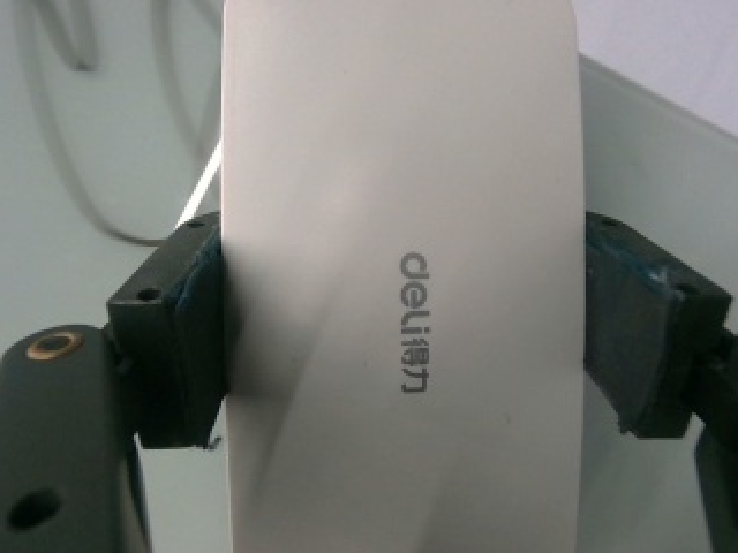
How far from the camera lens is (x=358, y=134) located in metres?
0.086

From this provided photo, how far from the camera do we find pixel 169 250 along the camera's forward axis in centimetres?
8.5

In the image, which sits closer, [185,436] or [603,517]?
[185,436]

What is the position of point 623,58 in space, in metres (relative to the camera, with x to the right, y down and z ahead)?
(0.165, -0.141, 0.321)

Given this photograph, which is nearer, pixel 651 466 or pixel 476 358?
pixel 476 358

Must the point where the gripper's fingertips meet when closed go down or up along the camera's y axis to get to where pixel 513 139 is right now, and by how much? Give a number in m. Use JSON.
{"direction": "up", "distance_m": 0.019}

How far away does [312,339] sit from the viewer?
0.087 metres

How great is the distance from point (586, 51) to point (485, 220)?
336mm

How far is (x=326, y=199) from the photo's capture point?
0.086 m

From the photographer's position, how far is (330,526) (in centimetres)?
9.0

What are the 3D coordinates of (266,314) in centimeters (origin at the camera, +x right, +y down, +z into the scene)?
(-1.8, 0.7, 8.7)

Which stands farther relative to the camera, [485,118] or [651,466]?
[651,466]

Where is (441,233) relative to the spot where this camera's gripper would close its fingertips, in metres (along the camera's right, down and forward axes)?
(0.007, -0.003, -0.021)

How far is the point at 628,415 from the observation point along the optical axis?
76mm

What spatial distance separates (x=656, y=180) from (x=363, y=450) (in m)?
0.095

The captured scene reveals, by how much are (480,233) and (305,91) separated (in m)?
0.039

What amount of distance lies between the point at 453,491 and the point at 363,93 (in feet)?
0.238

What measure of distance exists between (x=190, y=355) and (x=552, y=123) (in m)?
0.071

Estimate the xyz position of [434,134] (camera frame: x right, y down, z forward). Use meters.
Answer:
(0.011, -0.024, 0.086)

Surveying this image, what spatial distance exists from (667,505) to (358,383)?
0.095 meters

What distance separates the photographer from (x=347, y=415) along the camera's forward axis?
0.289 ft

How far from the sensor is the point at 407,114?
0.086m

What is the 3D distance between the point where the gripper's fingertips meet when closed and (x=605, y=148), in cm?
6.0

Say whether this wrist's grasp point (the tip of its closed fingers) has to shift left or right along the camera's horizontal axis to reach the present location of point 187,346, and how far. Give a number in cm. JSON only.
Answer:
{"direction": "left", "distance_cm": 3.1}

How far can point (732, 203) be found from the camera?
123 millimetres
